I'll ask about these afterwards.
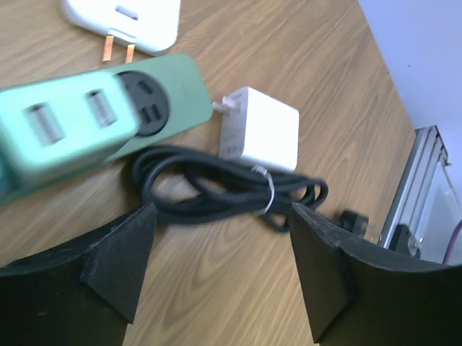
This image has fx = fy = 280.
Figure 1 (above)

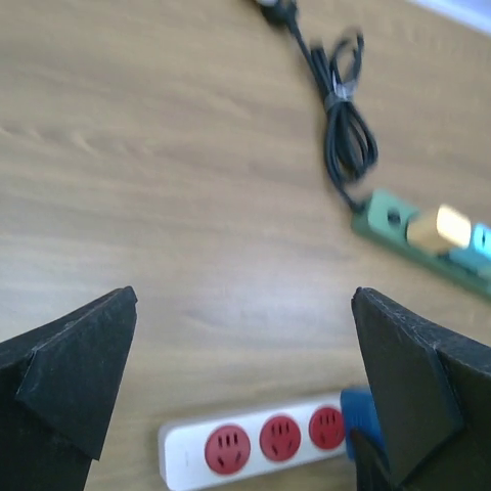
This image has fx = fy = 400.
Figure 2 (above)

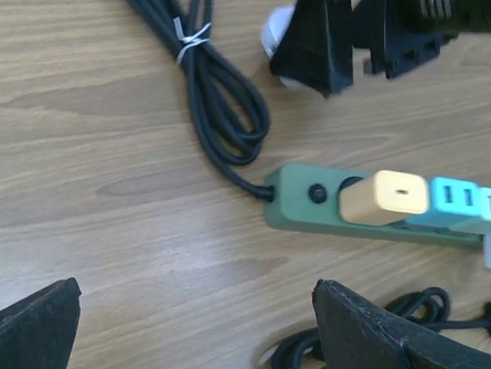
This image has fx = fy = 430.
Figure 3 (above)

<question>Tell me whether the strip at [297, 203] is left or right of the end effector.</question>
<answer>right</answer>
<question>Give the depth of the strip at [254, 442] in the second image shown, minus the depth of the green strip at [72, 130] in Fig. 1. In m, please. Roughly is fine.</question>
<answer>0.22 meters</answer>
